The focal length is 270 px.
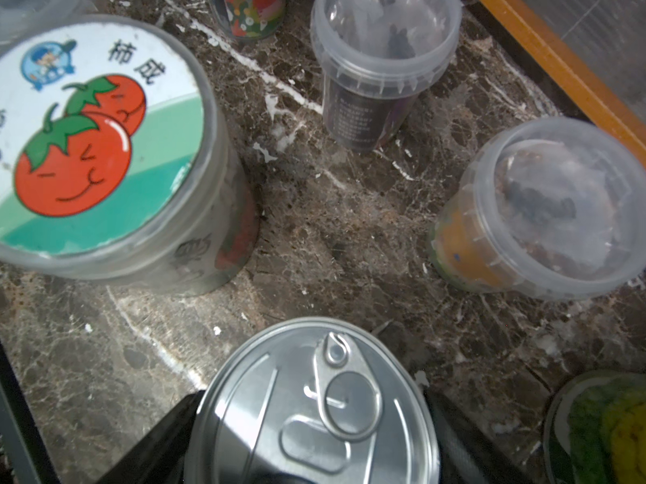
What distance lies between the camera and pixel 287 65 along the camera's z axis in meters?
0.20

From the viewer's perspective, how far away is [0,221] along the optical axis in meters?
0.07

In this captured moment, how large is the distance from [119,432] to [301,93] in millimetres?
218

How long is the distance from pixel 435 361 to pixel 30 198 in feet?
0.59

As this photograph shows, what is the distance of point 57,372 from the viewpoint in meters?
0.14

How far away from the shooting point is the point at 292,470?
0.07 m

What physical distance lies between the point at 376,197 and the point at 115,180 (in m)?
0.14

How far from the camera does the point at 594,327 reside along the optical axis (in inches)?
6.41

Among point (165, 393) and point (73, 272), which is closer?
point (73, 272)

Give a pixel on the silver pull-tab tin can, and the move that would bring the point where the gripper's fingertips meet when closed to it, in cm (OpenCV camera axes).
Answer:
(312, 402), offset (0.1, -1.1, -1.8)

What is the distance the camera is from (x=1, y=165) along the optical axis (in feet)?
0.25

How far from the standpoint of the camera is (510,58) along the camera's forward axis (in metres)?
0.21

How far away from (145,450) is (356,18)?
171 mm

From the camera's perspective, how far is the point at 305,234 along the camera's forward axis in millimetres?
167

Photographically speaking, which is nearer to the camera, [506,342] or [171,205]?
[171,205]

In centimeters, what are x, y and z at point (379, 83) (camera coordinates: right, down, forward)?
(2.5, -6.5, 12.4)

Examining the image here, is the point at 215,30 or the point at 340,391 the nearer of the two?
the point at 340,391

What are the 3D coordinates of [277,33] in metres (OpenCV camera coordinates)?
(-0.034, -0.145, 0.205)
